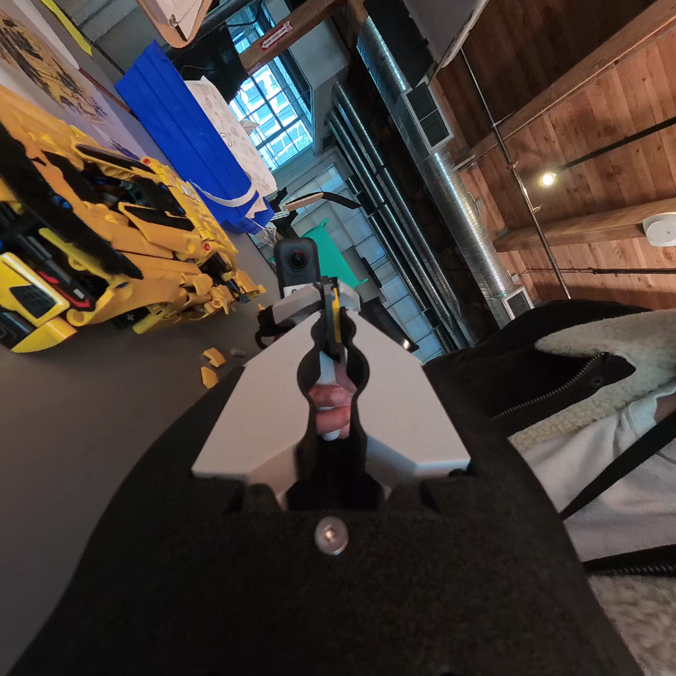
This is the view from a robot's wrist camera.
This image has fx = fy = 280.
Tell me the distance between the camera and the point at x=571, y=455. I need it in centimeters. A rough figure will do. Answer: Approx. 25 centimeters.
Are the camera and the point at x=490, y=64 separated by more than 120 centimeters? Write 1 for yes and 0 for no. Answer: 1
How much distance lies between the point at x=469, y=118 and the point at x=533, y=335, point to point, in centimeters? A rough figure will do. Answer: Approx. 447 centimeters.
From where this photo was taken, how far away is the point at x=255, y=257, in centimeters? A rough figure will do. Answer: Approx. 71 centimeters.
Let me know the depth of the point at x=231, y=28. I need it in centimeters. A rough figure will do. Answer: Approx. 449 centimeters.
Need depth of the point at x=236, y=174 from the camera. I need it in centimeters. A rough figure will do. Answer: Approx. 51 centimeters.
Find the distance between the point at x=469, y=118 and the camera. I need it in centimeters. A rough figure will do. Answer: Approx. 356 centimeters.
